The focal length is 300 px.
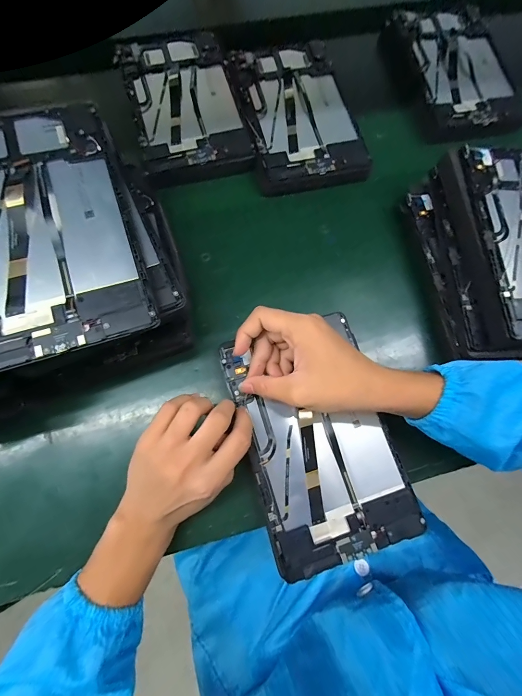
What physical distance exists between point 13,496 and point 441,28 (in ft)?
2.910

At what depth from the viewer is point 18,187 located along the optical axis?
0.843 feet

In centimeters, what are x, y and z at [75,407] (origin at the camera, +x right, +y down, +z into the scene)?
(-20.6, 6.6, 33.0)

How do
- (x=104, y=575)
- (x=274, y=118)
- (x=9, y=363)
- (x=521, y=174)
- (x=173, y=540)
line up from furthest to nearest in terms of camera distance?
(x=274, y=118) → (x=521, y=174) → (x=173, y=540) → (x=104, y=575) → (x=9, y=363)

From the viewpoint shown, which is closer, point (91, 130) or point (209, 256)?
point (91, 130)

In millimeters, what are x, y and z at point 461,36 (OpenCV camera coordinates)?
(314, -489, 467)

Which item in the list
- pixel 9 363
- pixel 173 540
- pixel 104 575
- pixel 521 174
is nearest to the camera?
pixel 9 363

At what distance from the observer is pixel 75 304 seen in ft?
0.783

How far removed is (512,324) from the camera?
0.981 feet

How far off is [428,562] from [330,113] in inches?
25.58

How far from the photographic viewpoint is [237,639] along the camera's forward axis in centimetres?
37.8

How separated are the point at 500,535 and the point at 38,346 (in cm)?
66.7

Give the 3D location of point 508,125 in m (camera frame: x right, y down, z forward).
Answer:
(0.361, -0.324, 0.433)

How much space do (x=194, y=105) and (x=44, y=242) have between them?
0.318 m

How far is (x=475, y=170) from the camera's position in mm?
348

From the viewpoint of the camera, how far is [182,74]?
435mm

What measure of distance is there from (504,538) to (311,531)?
38.9cm

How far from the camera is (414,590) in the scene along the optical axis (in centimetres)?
26.1

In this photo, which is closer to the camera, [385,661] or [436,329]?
[385,661]

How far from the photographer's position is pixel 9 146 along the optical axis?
27.0 cm

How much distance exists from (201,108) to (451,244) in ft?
1.266

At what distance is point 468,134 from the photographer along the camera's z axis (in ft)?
1.391

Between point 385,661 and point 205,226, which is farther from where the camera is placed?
point 205,226
